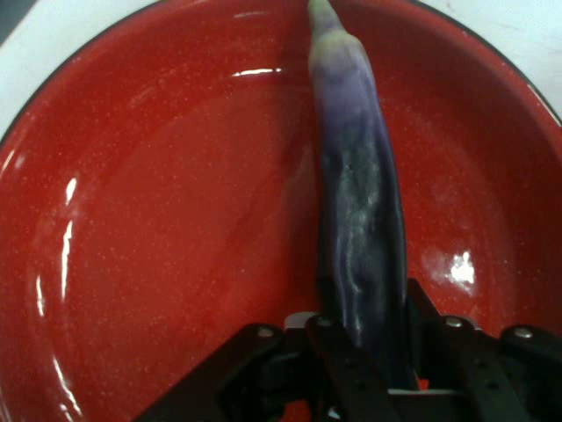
**What's the camera's distance to the point at (84, 204) in cm? Round it. Just the number.**
23

**what depth is the point at (260, 79) at
Give it in cm. Round it. Just the number.**
24

**how about the point at (198, 282), is it farther than 10 cm from the camera**
Yes

**What depth does the camera see the point at (59, 47) at in cm? Round it. Just the number.**
25

